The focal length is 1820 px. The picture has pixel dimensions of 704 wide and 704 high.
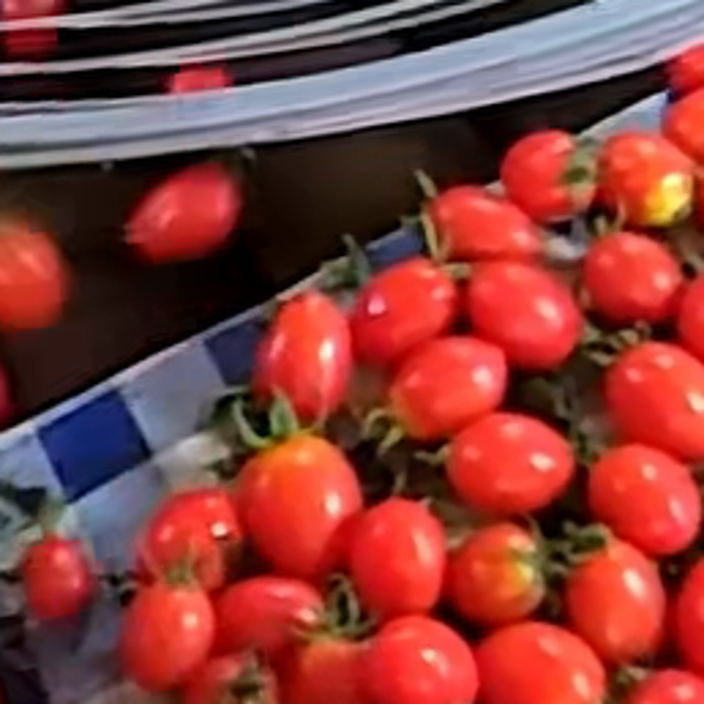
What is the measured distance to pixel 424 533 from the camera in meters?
0.43

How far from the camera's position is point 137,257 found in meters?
0.55

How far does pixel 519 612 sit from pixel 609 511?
0.03 meters

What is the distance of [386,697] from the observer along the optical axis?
1.311ft

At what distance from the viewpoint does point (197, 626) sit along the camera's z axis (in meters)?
0.42

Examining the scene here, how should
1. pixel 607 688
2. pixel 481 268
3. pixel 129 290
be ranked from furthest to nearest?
1. pixel 129 290
2. pixel 481 268
3. pixel 607 688

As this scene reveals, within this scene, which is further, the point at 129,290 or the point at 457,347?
the point at 129,290

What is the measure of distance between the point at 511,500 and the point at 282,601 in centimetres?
5.9

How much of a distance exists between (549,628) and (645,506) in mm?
37

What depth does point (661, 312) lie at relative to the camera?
0.46 metres

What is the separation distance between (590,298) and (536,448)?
0.05 metres

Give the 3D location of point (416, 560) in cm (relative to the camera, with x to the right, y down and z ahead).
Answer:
(1.5, 4.8, 42.7)

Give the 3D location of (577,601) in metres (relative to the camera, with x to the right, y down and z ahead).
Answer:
(0.052, 0.057, 0.424)

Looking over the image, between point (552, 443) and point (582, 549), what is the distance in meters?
0.03

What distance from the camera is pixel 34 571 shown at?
44.7cm

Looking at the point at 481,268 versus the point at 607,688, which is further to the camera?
the point at 481,268

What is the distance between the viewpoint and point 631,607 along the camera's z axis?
42.4cm

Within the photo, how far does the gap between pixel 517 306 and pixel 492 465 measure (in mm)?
44

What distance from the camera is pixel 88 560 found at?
0.45 m

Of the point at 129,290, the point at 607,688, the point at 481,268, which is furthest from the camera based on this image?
the point at 129,290

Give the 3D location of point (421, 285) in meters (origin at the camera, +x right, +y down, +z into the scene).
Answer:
(0.018, -0.017, 0.463)

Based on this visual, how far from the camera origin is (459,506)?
451 millimetres
